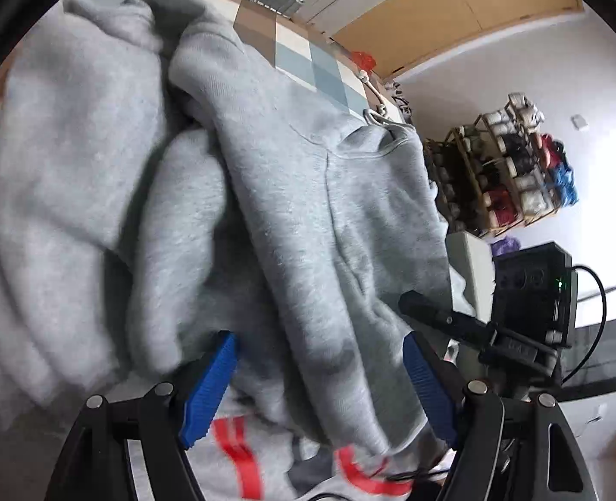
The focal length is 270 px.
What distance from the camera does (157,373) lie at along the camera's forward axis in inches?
3.05

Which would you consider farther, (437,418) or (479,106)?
(479,106)

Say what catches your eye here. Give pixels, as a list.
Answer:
- large grey hoodie [302,196]
- checked table cover [307,58]
- white drawstring [382,108]

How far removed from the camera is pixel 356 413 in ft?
0.33

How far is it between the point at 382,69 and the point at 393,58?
144 mm

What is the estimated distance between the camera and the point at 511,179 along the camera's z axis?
102.6cm

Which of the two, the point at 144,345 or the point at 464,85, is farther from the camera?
the point at 464,85

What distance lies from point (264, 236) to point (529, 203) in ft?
4.62

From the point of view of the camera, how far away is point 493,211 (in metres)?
1.12

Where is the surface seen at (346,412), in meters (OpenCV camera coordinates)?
(0.017, 0.071, 0.101)

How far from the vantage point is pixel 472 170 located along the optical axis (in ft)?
3.95

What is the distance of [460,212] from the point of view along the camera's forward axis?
1.30m

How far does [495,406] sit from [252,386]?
0.10 meters

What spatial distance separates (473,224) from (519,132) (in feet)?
1.98

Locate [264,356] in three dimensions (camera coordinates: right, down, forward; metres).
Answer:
(-0.019, 0.046, 0.109)

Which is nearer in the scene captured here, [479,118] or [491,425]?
[491,425]

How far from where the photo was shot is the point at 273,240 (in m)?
0.11

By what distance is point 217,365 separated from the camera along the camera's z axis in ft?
0.28
